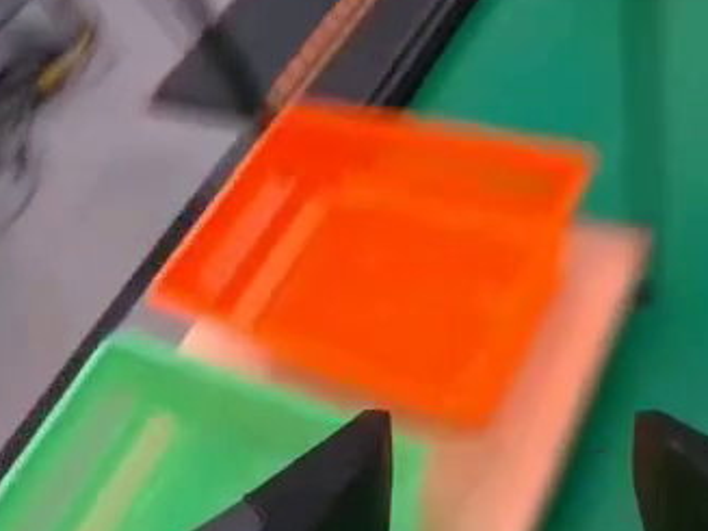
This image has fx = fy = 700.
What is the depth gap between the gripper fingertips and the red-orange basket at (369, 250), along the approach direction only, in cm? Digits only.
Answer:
23.3
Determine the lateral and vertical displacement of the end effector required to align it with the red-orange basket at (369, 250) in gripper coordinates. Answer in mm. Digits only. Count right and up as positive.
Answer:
-50, -24
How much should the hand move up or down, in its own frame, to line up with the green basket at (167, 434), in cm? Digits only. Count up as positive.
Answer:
-9.1
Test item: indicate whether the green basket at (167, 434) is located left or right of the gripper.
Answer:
left
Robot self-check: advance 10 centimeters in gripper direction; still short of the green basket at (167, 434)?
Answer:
yes
